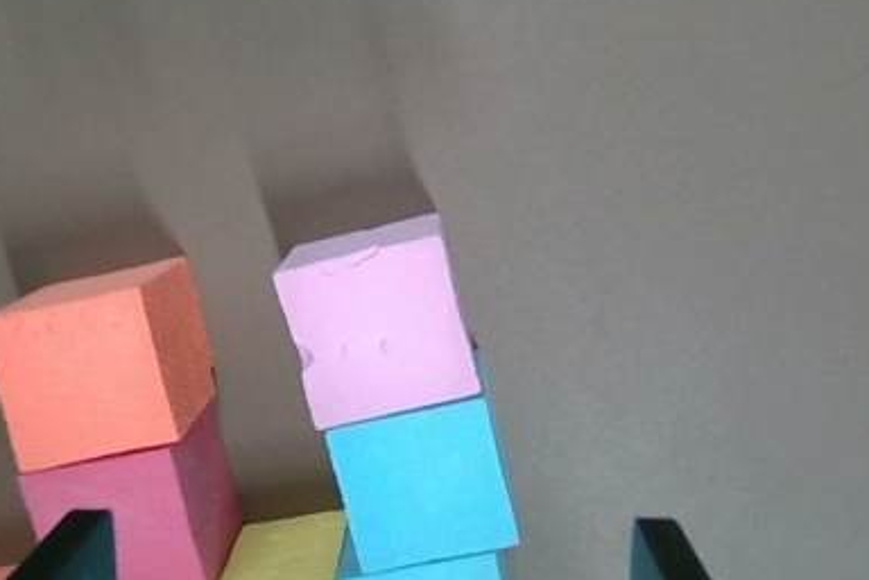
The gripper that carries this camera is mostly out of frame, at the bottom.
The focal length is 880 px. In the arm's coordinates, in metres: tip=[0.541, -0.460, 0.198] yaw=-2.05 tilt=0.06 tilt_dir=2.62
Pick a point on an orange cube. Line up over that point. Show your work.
Orange cube: at (98, 359)
Going straight down, the gripper lands at: (402, 345)
Error right in the picture ≈ -0.109 m
Error up in the picture ≈ -0.003 m
Picture right, in the arm's axes = (cos(yaw), sin(yaw)) = (cos(-2.05), sin(-2.05)) = (-0.461, -0.887)
Picture up, in the arm's axes = (-sin(yaw), cos(yaw)) = (0.887, -0.461)
Move = error right × picture right + error up × picture up = -0.109 × (-0.461, -0.887) + (-0.003) × (0.887, -0.461) = (0.048, 0.098) m
Goal = tip + move = (0.541, -0.460) + (0.048, 0.098) = (0.589, -0.362) m
Length of the move = √(0.048² + 0.098²) = 0.109 m
Lined up before moving (within 0.02 m)? 0.109 ≥ 0.02, so no
